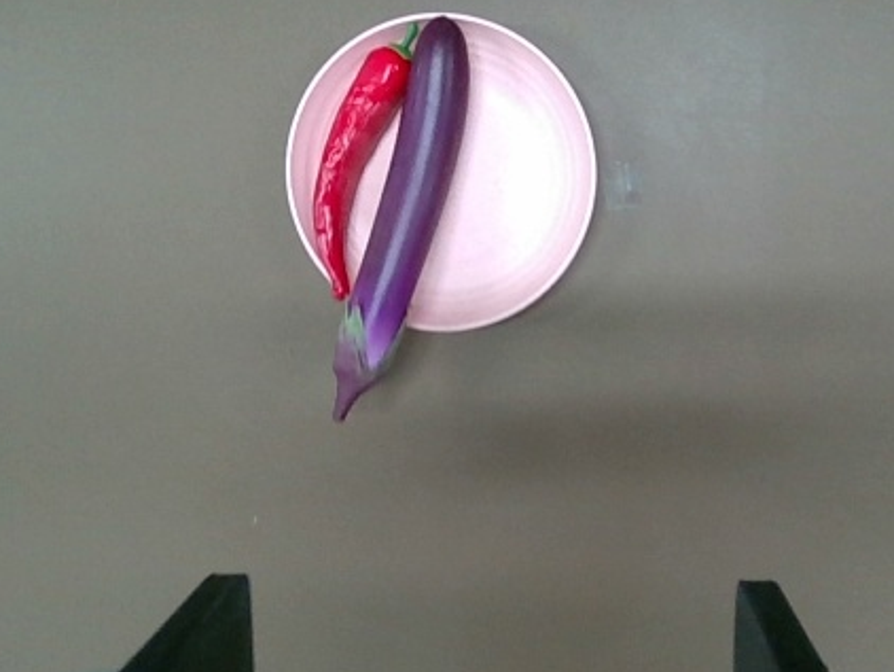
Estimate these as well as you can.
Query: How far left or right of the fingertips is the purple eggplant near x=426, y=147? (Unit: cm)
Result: That's 6.4 centimetres to the left.
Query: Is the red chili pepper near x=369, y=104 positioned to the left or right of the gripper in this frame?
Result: Hmm, left.
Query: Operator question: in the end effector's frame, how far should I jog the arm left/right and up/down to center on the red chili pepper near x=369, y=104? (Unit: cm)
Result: Go 10.1 centimetres to the left and 14.3 centimetres up.
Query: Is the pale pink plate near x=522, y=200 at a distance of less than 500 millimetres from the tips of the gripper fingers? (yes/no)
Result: yes
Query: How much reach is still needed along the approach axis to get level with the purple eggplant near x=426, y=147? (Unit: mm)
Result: 341 millimetres in the pointing direction.
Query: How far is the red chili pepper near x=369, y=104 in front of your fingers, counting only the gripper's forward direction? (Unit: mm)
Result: 358 millimetres along the approach axis.
